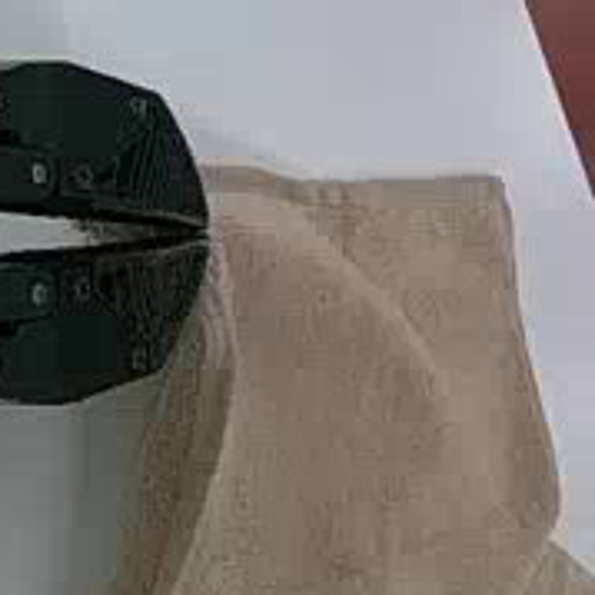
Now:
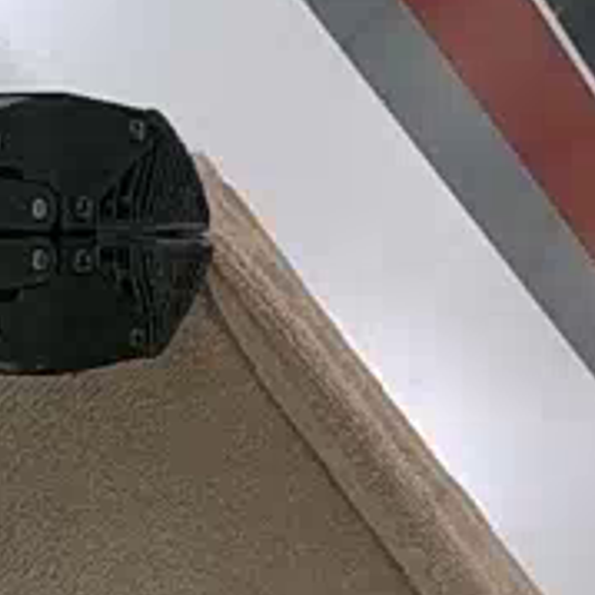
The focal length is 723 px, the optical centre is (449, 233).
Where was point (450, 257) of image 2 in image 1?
[538, 120]
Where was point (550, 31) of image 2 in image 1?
out of view
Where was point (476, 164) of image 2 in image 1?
hidden
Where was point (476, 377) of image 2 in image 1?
[537, 218]
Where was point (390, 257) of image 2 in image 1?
[498, 98]
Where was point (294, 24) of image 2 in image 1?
out of view
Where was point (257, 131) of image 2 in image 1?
out of view
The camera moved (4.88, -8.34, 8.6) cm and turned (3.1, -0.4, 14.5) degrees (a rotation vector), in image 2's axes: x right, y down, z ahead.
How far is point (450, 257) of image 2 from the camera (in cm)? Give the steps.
Match in image 1: (538, 120)
Lens distortion: small
Corrected for the turn = (538, 120) rotated by (-3.1, 0.4, -14.5) degrees = (516, 140)
Shift in y = 140 − 257 = -117 px
Pixels from centre = 140 − 233 = -93 px
Depth = (focal length × move down − pixels from centre × move ahead) ÷ shift = (723 × (-8.34) − (-93) × 8.6) ÷ (-117) = (-6029.82 − (-799.8)) ÷ (-117) = -5230.02 ÷ (-117) = 44.7 cm
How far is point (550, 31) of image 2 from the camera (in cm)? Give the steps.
Match in image 1: out of view, so can't triangulate
Estimated depth ≈ 288.2 cm
